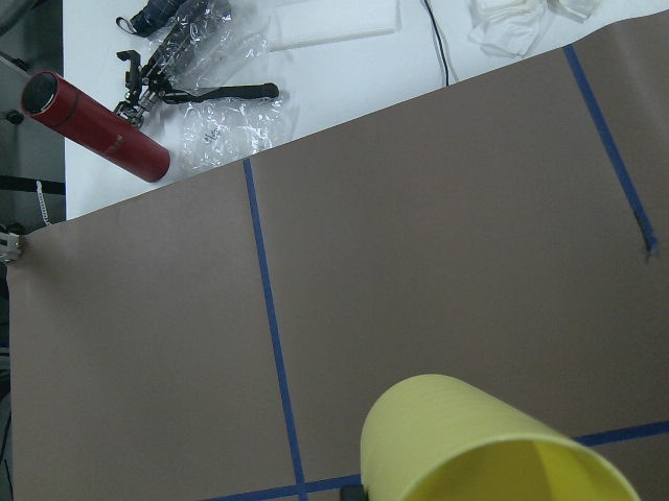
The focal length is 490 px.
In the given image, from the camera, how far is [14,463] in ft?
2.082

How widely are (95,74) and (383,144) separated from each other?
2.028ft

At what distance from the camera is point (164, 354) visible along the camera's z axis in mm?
602

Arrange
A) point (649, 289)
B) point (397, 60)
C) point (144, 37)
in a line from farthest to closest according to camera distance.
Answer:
point (144, 37) > point (397, 60) > point (649, 289)

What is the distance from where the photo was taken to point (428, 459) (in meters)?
0.134

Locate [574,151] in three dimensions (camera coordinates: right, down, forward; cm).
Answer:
(25.0, -10.6, 50.7)

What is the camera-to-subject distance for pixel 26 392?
653mm

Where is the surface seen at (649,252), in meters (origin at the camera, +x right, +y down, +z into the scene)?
(0.301, -0.001, 0.464)

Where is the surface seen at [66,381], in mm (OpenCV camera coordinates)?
(-353, 169, 637)

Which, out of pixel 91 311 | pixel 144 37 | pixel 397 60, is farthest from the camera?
pixel 144 37

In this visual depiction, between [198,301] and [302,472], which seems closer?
[302,472]

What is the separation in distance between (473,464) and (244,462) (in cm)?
39.7

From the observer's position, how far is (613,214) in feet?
1.581

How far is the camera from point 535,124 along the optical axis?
52.6cm

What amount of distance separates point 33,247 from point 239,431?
42.2 centimetres

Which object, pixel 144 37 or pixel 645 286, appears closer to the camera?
pixel 645 286

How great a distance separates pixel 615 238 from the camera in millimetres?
477

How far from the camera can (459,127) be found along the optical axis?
55.2 centimetres

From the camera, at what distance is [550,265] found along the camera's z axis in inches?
19.25

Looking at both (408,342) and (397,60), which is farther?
(397,60)

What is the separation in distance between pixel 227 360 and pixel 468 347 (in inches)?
10.89

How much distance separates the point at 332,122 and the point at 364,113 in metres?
0.048
